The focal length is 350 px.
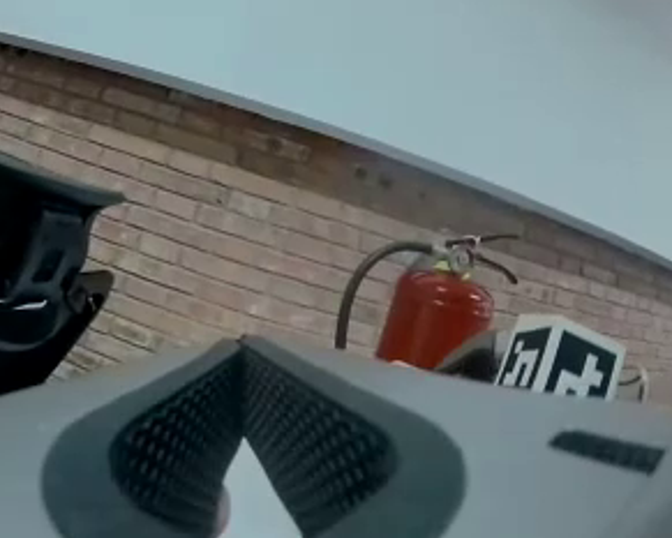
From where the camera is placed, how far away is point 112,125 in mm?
733

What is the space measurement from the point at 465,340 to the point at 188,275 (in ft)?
2.171

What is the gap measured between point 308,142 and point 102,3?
66.2 cm

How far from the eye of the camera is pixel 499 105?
0.881 meters

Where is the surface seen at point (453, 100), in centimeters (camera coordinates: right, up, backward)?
(32.1, 41.0, -83.8)

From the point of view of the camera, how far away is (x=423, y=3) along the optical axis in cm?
77.9

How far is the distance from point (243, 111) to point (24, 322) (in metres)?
0.727

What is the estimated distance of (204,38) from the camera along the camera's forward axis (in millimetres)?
641

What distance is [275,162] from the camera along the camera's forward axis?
875mm

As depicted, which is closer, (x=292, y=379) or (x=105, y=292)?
(x=292, y=379)

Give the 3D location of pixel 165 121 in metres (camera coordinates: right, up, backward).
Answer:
(-0.440, 0.376, -0.775)

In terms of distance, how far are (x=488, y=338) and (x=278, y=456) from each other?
1.035ft

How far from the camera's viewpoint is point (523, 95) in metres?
0.901

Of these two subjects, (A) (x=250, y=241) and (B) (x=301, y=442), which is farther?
(A) (x=250, y=241)

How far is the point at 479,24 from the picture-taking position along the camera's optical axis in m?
0.834

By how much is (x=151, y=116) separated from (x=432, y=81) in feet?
2.463

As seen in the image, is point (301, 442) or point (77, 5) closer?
point (301, 442)

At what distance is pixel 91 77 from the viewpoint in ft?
2.271

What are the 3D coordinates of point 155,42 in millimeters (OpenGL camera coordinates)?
(-400, 513, -610)

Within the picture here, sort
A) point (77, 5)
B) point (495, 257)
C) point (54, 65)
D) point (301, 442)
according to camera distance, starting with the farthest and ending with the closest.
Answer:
point (495, 257) > point (54, 65) > point (77, 5) > point (301, 442)

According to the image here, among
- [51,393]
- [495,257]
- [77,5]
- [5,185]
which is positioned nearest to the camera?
[51,393]

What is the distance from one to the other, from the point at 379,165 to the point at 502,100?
1.264 ft

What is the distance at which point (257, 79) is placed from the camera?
27.33 inches
